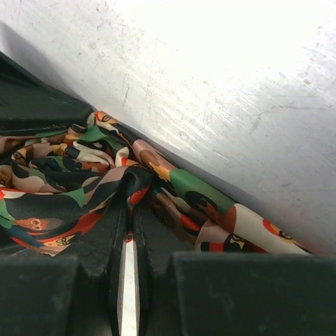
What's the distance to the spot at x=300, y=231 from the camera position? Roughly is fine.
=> It's 4 in away.
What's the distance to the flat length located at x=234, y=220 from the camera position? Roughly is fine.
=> It's 4 in away.
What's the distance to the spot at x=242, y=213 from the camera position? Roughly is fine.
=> It's 4 in away.
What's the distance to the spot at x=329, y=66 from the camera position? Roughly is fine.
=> It's 3 in away.
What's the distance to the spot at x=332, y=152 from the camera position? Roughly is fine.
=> It's 3 in away.
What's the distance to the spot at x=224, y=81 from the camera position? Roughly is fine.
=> It's 4 in away.
